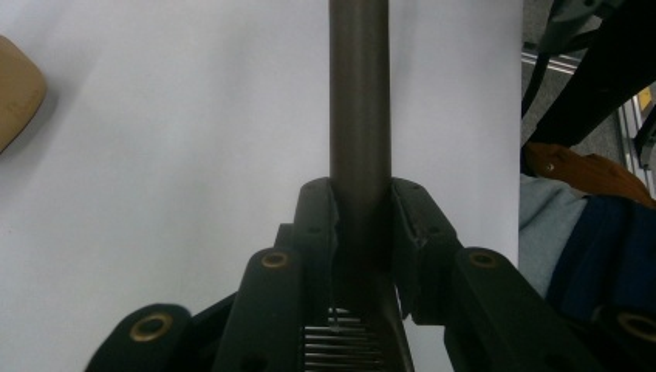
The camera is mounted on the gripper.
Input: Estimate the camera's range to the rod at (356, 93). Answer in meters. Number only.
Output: 0.081
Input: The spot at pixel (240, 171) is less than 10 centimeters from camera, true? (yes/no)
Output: no
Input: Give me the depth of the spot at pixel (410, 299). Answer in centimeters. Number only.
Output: 7.9
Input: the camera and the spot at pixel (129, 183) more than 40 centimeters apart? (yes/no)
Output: no
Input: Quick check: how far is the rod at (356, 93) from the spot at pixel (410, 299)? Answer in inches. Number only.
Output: 2.0
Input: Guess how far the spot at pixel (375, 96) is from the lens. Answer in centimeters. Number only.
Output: 8.1
